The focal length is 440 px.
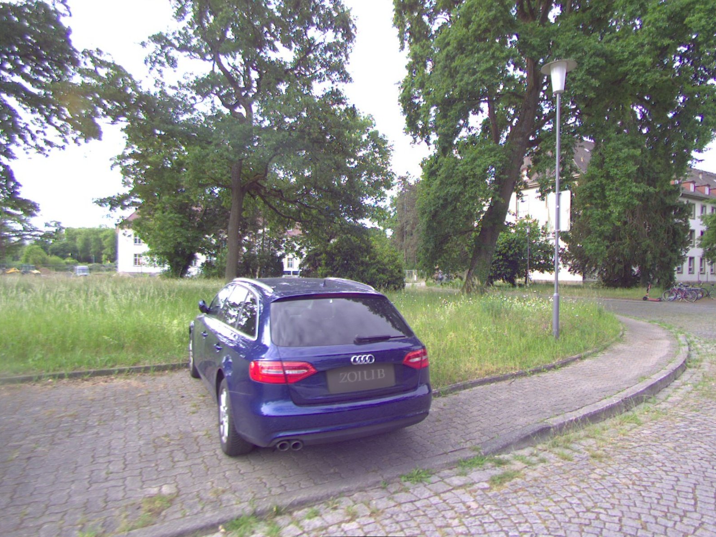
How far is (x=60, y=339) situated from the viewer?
6.84m

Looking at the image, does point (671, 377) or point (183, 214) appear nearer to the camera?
point (671, 377)

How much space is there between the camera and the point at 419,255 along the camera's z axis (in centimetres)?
2050

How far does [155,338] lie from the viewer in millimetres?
7404

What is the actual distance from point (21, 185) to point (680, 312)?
31991 millimetres

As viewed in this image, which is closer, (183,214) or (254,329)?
(254,329)

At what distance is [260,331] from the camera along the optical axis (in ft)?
11.3

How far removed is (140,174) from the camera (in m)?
20.5

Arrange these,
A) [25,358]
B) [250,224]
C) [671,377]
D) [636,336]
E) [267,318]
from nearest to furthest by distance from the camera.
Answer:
1. [267,318]
2. [25,358]
3. [671,377]
4. [636,336]
5. [250,224]

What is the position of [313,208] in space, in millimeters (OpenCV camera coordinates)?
(-2751, -3597, 27683)

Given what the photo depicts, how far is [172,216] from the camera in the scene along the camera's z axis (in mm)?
42987

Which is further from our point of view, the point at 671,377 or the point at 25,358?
the point at 671,377

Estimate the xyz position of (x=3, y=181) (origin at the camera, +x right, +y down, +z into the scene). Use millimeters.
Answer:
(-18126, -4248, 23200)

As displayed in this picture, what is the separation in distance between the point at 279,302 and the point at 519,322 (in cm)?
628

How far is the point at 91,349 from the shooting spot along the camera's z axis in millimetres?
7052

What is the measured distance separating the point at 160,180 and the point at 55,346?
14.1 m

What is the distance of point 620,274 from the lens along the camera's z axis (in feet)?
119

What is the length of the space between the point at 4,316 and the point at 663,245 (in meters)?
38.4

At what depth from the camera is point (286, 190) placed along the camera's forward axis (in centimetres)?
2557

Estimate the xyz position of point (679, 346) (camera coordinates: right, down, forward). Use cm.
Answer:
(663, 153, 884)

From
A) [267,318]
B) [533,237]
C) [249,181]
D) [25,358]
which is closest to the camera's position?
[267,318]

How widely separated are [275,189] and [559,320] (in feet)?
61.0

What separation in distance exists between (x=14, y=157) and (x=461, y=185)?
22916 millimetres
